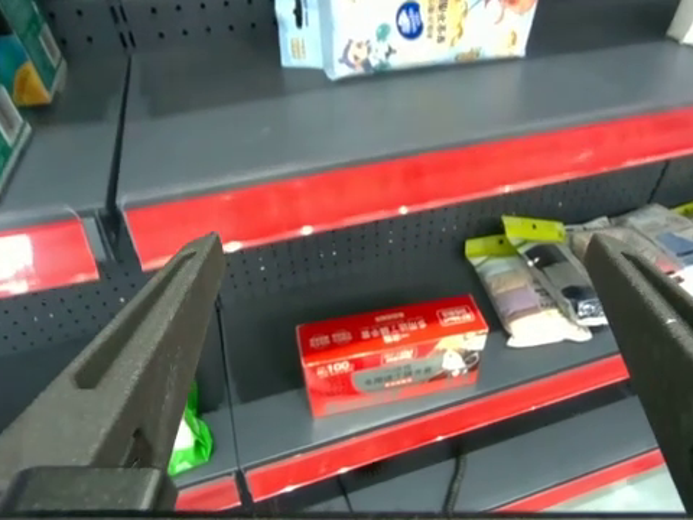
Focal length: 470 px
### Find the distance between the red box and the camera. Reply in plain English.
Depth: 58.5 cm.

